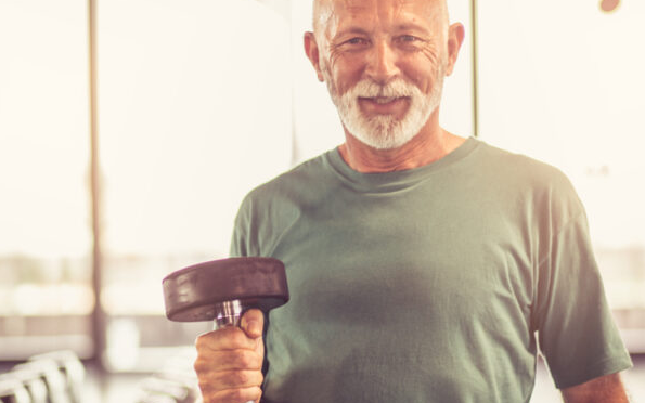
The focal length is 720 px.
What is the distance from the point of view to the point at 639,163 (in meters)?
4.33

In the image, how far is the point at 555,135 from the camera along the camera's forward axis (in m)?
4.24

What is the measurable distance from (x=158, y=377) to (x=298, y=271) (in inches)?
115

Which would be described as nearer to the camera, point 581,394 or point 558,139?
point 581,394

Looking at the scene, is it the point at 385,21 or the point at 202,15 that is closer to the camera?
the point at 385,21

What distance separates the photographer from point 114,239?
14.6 ft

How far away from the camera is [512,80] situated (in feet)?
13.8

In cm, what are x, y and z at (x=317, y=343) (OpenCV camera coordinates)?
(-1, 22, 110)

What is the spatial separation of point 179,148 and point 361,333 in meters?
3.50

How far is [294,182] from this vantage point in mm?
1231

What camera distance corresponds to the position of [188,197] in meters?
4.40

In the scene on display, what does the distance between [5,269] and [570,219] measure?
4.46 meters

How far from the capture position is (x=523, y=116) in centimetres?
421

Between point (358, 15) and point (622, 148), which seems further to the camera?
point (622, 148)

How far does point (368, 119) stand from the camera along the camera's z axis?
114cm

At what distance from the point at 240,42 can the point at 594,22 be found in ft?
6.90

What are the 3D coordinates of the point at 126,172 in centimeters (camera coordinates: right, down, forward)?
(-120, -18, 443)

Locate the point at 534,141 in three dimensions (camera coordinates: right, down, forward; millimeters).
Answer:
(1230, -347, 4200)

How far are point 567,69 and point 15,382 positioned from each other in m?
3.47

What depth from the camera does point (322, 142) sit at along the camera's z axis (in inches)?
130

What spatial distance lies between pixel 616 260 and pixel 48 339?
11.7 feet
